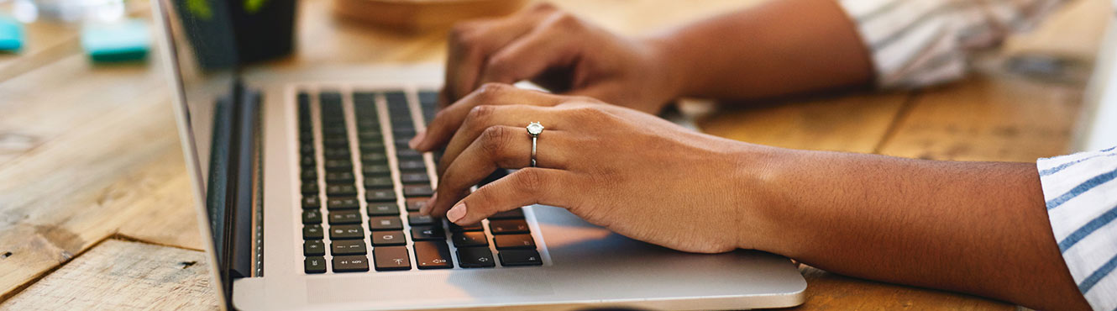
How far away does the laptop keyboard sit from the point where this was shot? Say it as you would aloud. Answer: Eight hundred eight millimetres.
